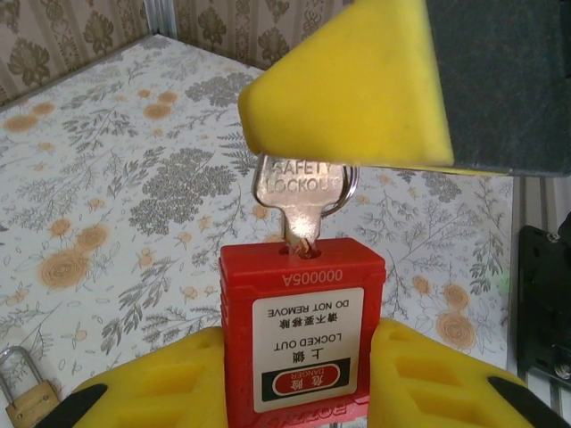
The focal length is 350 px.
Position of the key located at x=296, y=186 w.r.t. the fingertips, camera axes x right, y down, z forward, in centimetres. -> [0.0, -4.1, -1.4]
